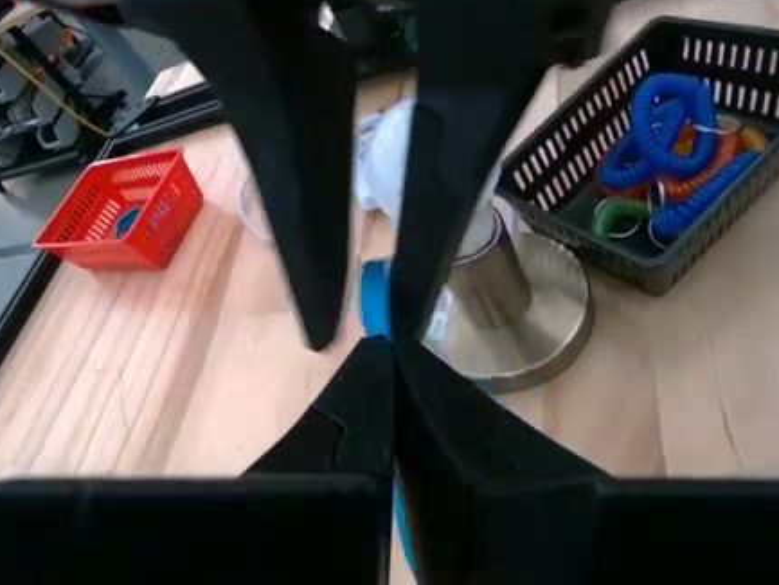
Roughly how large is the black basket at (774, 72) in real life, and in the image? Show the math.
Real size ≈ 15.4 cm
Opposite edges: (567, 245), (777, 31)
Apparent size = √((777 − 567)² + (245 − 31)²) = 300 px
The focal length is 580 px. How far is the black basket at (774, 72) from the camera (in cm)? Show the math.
Depth = focal length × real size ÷ apparent size = 580 × 15.4 ÷ 300 = 29.8 cm
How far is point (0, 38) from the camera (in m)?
2.526
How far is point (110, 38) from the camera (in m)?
2.679
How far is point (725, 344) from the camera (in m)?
0.271
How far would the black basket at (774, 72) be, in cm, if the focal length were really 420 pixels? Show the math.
Depth = focal length × real size ÷ apparent size = 420 × 15.4 ÷ 300 = 21.6 cm
